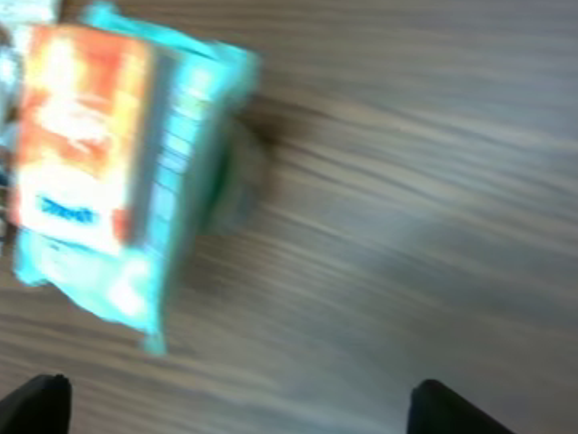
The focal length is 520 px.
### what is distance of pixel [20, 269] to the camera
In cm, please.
22.9

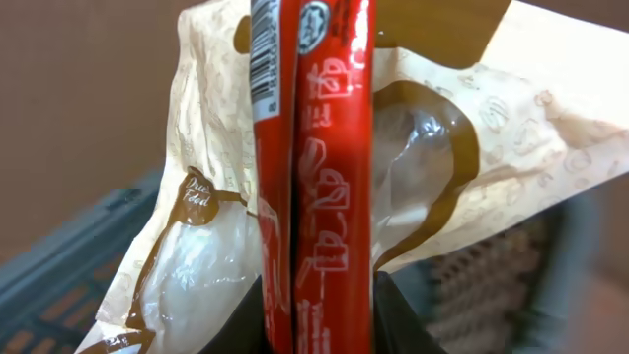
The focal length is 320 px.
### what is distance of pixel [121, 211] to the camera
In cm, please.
24.2

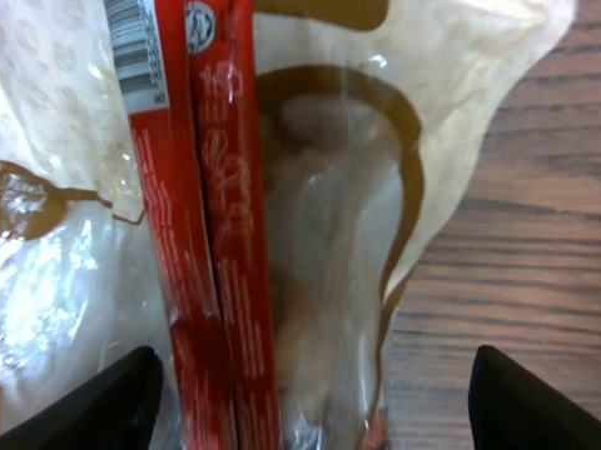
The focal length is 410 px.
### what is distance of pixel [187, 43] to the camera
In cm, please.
7.8

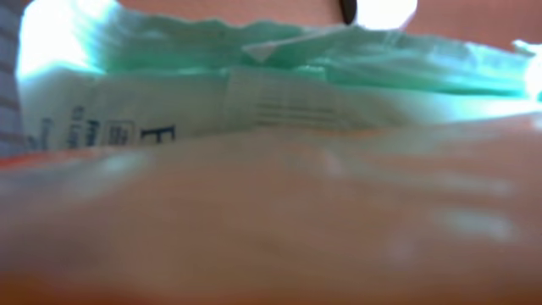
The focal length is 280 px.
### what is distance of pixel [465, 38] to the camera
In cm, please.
45.2

